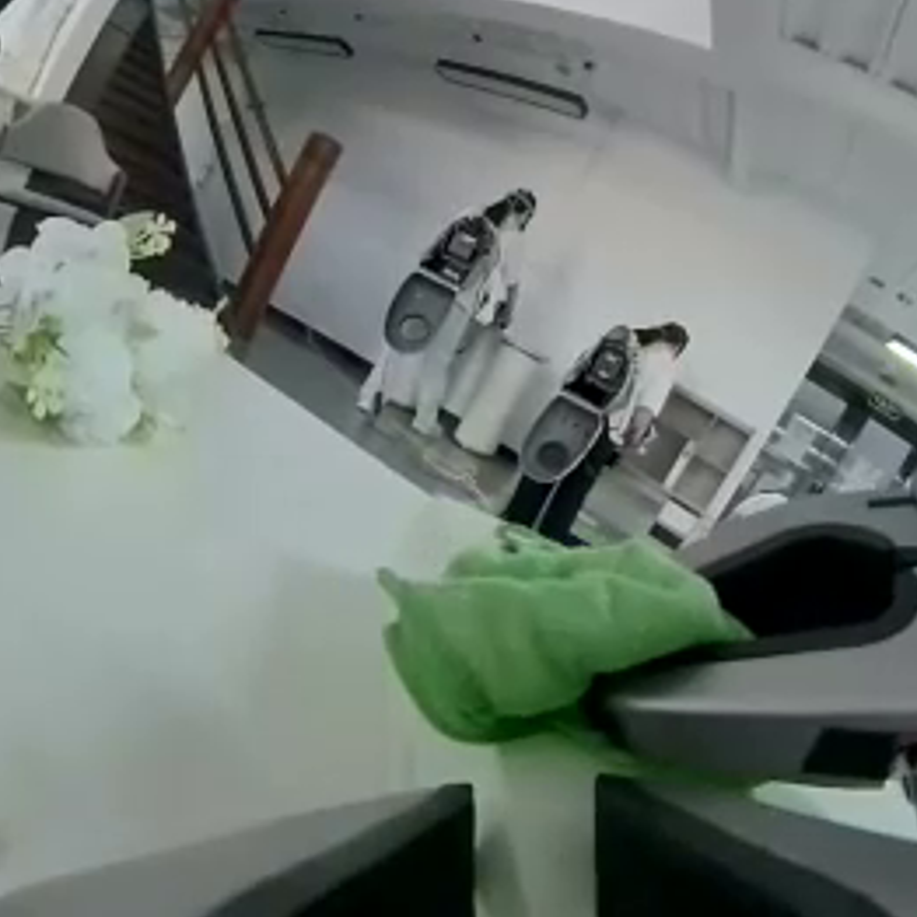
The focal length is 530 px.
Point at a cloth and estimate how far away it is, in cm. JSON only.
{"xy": [516, 635], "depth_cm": 12.3}
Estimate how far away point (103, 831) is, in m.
0.096
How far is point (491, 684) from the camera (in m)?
0.122
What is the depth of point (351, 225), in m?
3.623
